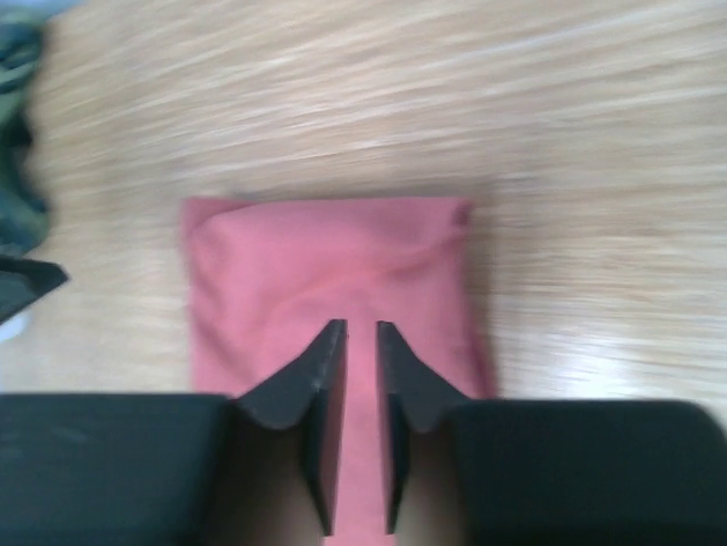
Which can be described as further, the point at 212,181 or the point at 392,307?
the point at 212,181

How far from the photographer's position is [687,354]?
0.194m

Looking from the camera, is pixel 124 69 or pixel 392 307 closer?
pixel 392 307

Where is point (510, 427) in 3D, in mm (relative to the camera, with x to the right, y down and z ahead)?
(11, 11, 33)

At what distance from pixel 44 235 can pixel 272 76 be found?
1.199ft

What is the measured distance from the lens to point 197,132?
1.144 ft

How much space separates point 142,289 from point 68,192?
0.495 ft

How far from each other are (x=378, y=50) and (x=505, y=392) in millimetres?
203

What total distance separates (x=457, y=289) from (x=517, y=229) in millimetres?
44

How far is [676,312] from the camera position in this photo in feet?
0.638

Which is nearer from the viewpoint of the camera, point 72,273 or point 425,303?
point 425,303

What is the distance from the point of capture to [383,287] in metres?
0.235

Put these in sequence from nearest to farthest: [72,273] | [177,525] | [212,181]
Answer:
[177,525], [212,181], [72,273]

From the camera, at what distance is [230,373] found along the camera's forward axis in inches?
12.35

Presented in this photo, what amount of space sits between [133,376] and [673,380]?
44.4cm

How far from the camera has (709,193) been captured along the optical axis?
0.600ft

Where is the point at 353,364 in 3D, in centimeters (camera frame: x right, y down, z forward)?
(-0.6, 5.2, 25.4)

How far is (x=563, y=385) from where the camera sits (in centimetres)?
22.5

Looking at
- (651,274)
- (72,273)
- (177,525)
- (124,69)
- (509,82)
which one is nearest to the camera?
(177,525)

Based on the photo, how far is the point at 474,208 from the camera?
0.238m

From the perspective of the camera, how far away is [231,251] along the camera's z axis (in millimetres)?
289

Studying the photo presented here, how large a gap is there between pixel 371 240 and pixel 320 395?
0.150 m

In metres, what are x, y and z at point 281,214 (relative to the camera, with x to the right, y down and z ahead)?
(-0.047, -0.034, 0.263)
